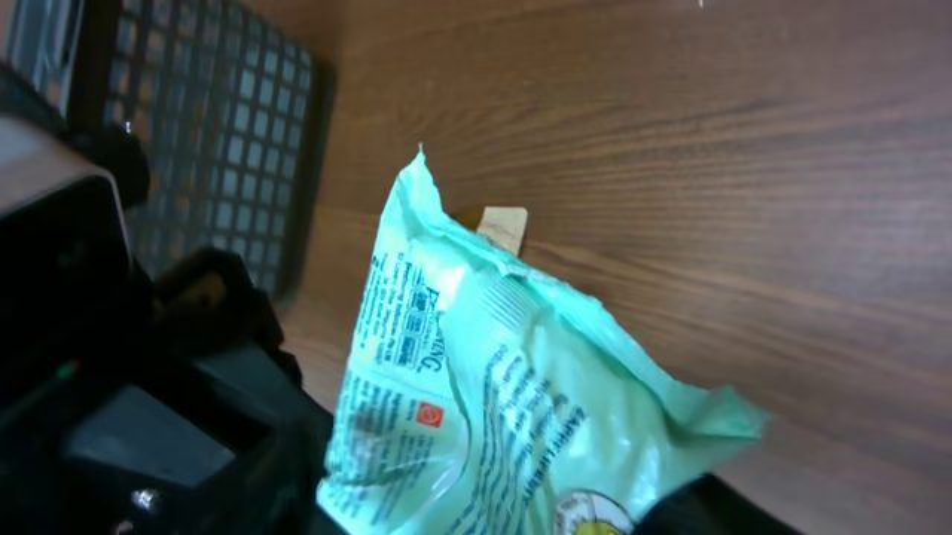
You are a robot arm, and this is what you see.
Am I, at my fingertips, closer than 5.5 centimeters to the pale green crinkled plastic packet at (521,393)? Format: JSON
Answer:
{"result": true}
